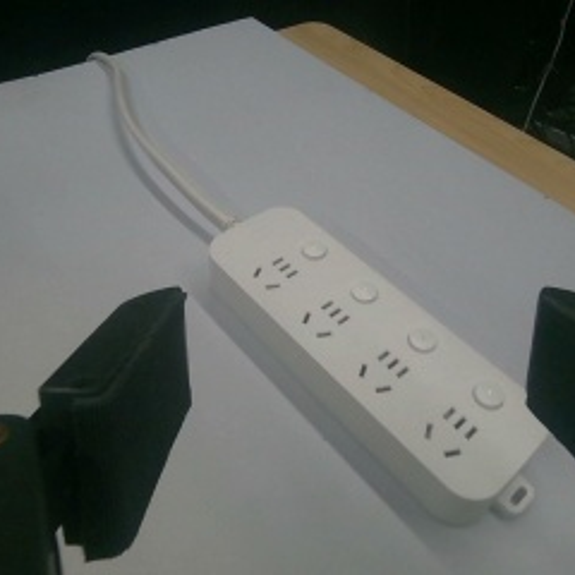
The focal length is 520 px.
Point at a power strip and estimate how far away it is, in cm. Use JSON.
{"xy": [415, 394], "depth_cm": 24.3}
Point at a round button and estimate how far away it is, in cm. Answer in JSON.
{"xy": [489, 398], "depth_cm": 24.0}
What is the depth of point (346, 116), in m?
0.460
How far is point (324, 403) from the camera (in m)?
0.268
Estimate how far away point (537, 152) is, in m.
0.457
